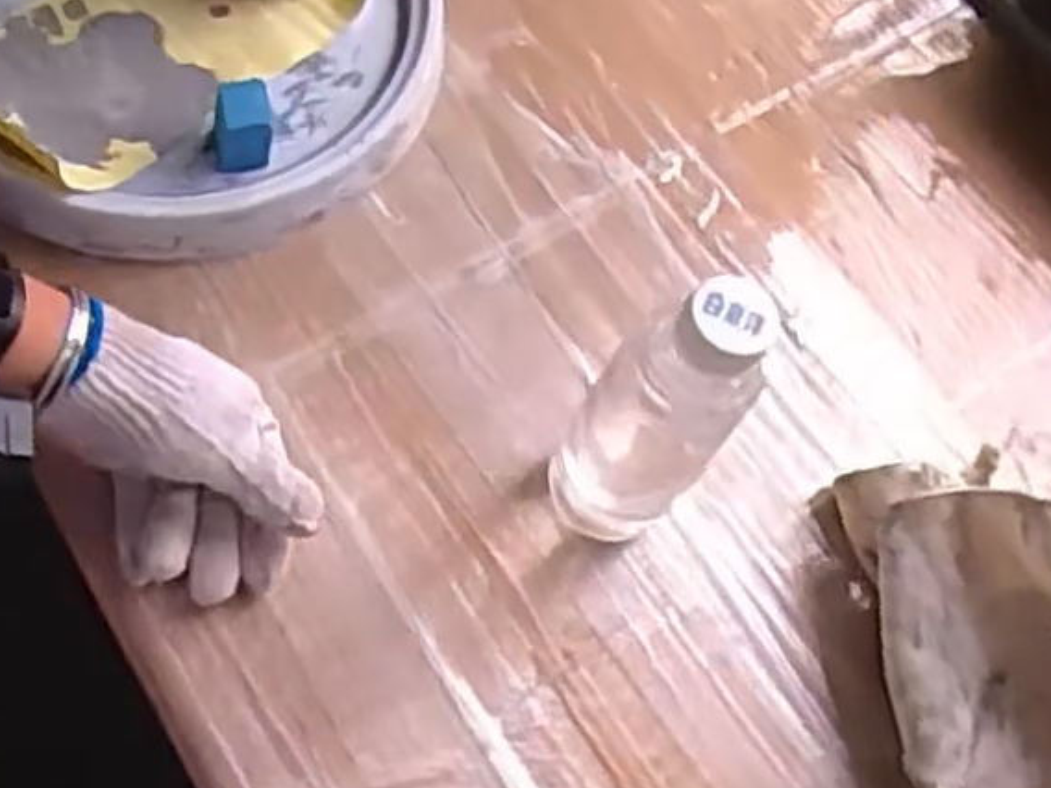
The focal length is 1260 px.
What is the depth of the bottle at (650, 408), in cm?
51.2
